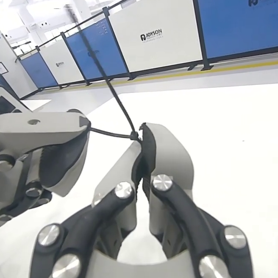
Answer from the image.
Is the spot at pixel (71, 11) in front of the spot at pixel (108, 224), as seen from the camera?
no
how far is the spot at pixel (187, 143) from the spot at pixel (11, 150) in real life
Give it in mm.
303
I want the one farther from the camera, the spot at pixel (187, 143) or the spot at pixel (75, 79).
spot at pixel (75, 79)
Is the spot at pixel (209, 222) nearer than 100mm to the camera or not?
yes
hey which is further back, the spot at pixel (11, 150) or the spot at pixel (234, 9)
spot at pixel (234, 9)
